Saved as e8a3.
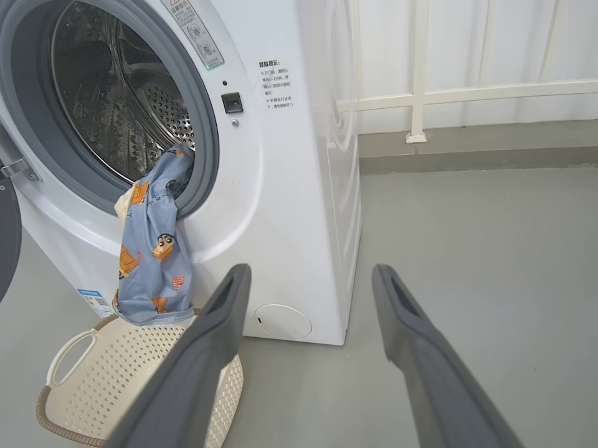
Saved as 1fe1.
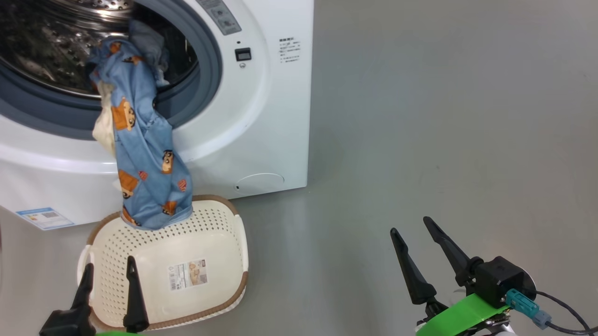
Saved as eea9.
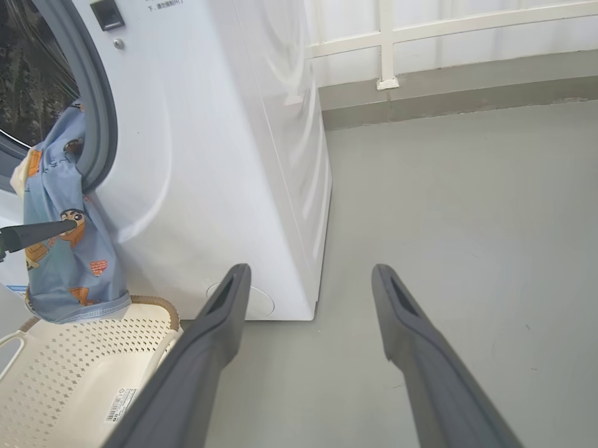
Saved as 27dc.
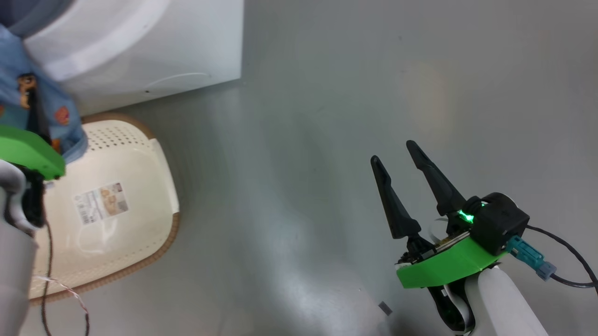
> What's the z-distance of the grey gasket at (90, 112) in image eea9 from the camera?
Approx. 12.0 in
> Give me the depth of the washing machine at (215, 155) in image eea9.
Approx. 11.9 in
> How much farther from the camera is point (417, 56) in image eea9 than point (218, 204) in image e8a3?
20.9 in
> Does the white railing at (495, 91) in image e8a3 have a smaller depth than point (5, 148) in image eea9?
No
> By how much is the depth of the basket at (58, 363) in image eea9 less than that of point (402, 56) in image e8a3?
18.5 in
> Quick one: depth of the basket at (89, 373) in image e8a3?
Approx. 21.3 in
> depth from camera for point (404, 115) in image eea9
Approx. 36.8 in
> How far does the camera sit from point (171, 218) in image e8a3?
Approx. 18.4 in
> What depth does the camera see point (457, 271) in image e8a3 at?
Approx. 26.7 in
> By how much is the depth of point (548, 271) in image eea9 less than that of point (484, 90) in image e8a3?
19.2 in
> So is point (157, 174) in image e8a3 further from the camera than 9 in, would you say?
Yes
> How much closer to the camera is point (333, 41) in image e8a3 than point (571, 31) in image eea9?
18.1 in
